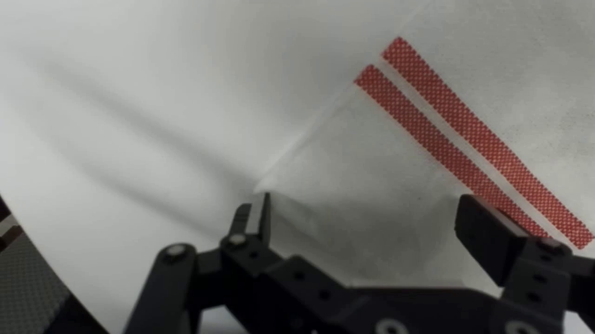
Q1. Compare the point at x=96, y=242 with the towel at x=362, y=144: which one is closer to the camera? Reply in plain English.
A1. Of the point at x=96, y=242 and the towel at x=362, y=144, the lower depth value goes to the towel at x=362, y=144.

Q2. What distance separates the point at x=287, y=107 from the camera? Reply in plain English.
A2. The z-distance from the camera to the point at x=287, y=107 is 15.6cm.

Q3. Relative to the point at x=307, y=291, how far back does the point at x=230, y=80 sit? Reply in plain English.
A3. Seen from the camera, the point at x=230, y=80 lies further off than the point at x=307, y=291 by about 6.5cm.

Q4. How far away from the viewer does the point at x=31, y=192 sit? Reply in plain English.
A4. The point at x=31, y=192 sits 17.9cm from the camera.

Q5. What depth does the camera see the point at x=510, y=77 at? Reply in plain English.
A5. The distance between the camera and the point at x=510, y=77 comes out to 14.8cm.

